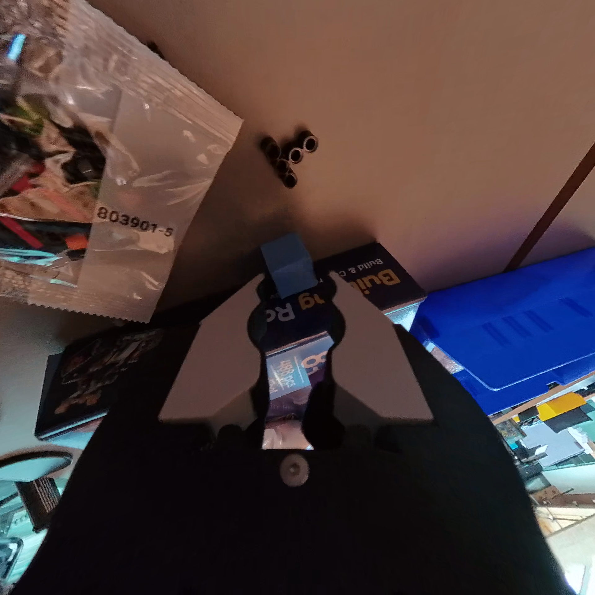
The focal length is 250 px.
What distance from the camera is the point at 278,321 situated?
0.485 ft

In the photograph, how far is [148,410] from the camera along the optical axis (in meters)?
0.064

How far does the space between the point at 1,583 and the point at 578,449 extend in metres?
6.783

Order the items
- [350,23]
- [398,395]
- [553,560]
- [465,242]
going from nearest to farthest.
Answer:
[553,560]
[398,395]
[350,23]
[465,242]

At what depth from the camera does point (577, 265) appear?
0.273m

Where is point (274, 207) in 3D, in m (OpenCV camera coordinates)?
(-0.013, -0.050, 0.139)

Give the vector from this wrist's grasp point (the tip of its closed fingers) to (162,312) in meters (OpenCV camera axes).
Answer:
(-0.091, 0.025, 0.015)

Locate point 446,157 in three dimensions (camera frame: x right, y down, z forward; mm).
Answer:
(88, -83, 148)

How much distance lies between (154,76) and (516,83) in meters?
0.171

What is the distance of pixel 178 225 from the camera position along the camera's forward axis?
0.123m

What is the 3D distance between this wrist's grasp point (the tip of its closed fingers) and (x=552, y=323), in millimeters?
237

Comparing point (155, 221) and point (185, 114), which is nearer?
point (185, 114)

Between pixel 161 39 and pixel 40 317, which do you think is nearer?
pixel 161 39

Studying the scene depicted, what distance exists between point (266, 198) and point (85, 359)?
145 millimetres

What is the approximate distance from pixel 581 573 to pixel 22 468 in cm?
667.3

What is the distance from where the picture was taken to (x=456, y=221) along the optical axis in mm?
192

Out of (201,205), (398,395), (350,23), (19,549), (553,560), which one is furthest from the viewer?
(19,549)

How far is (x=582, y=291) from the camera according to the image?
24.5cm

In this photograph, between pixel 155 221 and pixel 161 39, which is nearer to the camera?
pixel 161 39

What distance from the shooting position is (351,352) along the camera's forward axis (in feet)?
0.268

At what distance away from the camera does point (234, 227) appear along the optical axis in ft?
0.462

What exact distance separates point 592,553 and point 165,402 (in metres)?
6.592

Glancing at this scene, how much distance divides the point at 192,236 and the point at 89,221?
0.043 metres

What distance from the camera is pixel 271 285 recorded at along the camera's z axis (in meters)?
0.158

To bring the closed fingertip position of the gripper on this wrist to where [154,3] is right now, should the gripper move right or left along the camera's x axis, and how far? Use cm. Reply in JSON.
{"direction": "left", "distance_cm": 4.5}

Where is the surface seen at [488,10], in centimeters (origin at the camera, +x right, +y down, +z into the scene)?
(7.9, -11.8, 10.3)

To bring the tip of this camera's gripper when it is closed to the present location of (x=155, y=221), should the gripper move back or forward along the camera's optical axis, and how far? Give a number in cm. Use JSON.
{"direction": "back", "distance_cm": 3.5}
